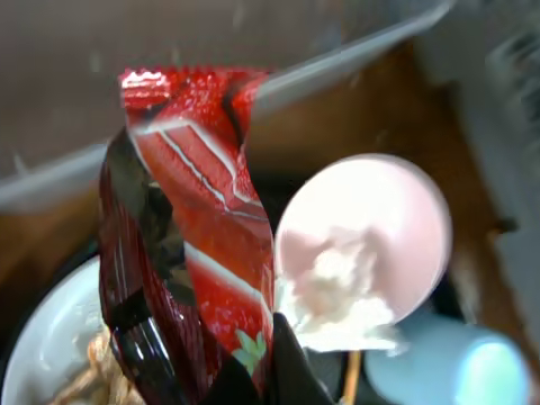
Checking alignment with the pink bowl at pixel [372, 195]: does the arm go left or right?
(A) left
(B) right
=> (B)
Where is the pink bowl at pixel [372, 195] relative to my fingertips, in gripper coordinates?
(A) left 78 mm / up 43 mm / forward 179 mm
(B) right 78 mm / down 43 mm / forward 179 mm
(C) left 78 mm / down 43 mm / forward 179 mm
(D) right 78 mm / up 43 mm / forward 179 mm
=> (B)
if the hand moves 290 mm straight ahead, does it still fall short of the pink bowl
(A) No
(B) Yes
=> (A)
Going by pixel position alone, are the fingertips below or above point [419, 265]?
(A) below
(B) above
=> (A)
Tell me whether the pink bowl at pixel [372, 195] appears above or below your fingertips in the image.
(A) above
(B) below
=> (A)
